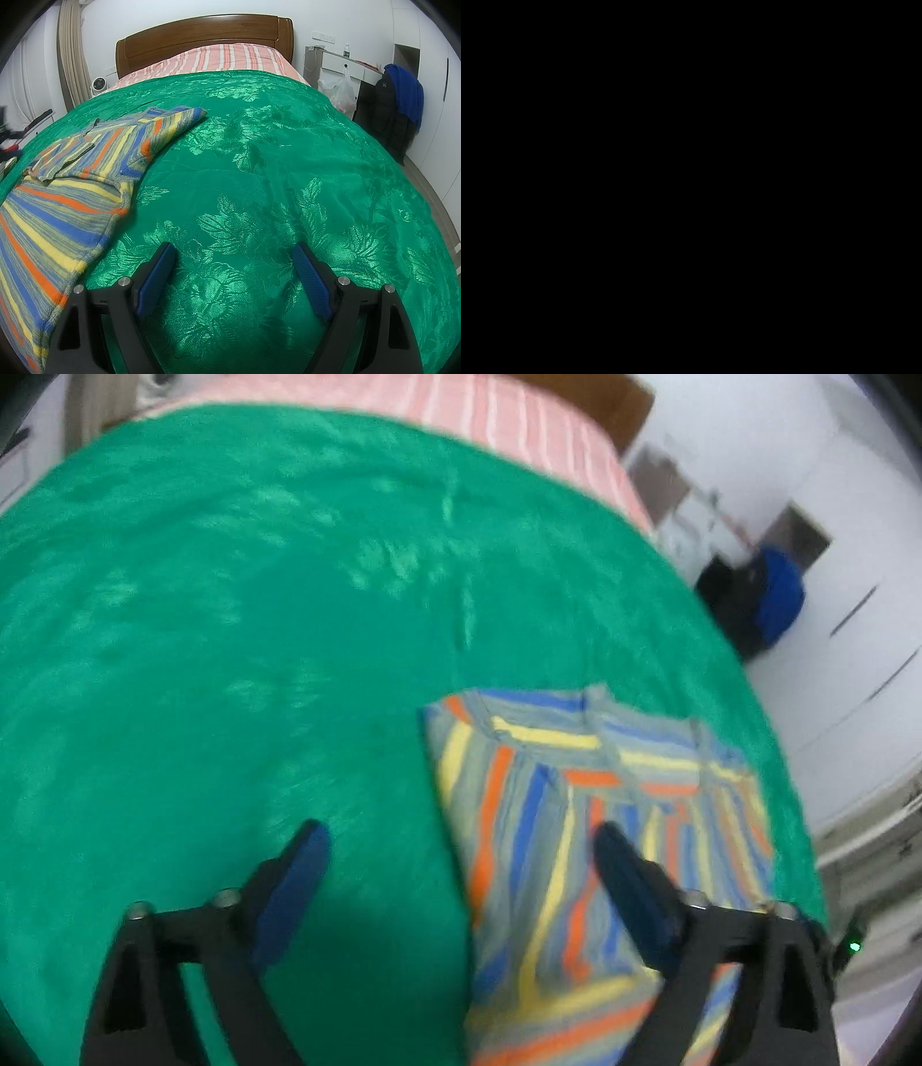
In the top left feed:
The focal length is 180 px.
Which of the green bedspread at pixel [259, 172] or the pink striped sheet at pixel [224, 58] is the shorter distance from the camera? The green bedspread
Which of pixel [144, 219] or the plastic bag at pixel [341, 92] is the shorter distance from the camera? Pixel [144, 219]
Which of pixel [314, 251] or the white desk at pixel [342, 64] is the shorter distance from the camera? Pixel [314, 251]
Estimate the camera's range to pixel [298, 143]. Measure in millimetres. 179 millimetres
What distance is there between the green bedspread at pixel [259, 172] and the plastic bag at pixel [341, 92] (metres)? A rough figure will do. 1.49 metres
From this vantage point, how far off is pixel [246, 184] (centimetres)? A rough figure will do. 14 centimetres
